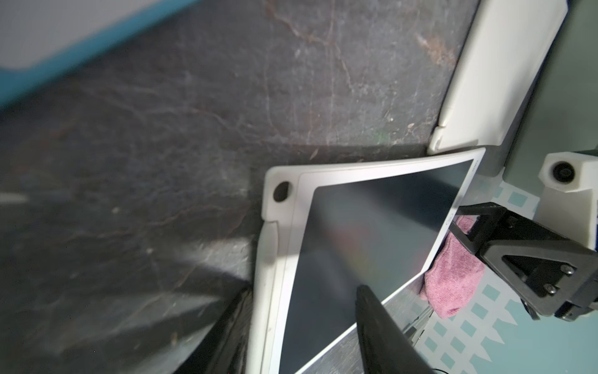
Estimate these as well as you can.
### Euclidean distance, fingertips → the pink cloth at (453, 277)?
349 mm

